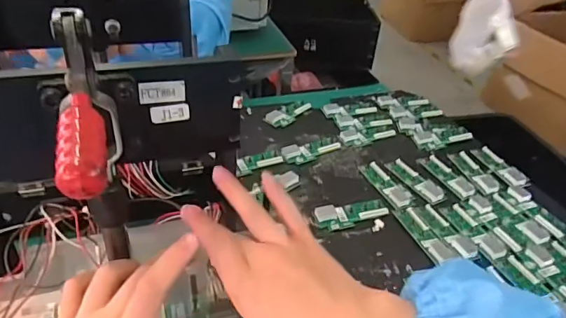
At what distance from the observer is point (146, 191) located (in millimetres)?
531

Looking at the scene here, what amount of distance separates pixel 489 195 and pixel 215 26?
0.498 metres

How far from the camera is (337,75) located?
2.071 m

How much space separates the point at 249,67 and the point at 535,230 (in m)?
0.955

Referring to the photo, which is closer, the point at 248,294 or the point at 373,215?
the point at 248,294

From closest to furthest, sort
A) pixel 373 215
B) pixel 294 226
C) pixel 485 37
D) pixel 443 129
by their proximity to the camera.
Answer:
pixel 294 226 → pixel 373 215 → pixel 485 37 → pixel 443 129

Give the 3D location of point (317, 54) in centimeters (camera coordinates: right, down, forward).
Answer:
(16.1, -48.6, 207.9)

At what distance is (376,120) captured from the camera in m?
0.781

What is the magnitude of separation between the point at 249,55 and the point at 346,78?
79.7 centimetres

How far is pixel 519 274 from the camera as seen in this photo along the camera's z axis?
0.516m

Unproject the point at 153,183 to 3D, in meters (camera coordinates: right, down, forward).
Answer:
(-0.154, 0.029, 0.533)

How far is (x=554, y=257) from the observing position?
0.535 metres

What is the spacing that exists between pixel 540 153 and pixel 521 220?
612 millimetres

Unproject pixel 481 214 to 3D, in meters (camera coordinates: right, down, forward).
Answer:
(0.265, 0.074, 0.598)

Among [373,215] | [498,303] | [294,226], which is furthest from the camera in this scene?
[373,215]

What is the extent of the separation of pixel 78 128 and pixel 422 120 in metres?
0.681

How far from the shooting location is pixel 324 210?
578 millimetres

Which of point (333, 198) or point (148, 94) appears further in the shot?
point (333, 198)

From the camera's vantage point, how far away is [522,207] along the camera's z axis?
0.611 meters

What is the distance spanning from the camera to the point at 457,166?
0.692m

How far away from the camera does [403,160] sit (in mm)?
697

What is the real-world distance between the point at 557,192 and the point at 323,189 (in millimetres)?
759

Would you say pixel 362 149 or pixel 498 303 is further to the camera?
pixel 362 149
